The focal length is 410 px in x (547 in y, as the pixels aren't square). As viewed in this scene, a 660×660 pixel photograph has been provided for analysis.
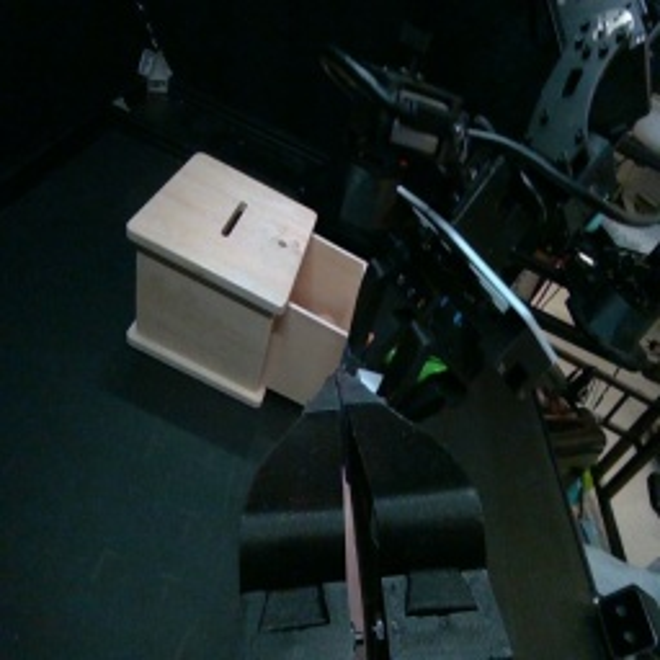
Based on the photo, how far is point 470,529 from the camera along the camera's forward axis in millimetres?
58

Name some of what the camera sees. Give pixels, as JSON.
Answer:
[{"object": "drawer", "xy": [230, 256]}]

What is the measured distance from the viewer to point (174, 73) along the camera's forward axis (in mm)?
844

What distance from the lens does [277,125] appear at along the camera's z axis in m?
0.856

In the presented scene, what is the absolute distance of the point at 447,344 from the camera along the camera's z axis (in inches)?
10.21

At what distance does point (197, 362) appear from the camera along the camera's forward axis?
0.454 m
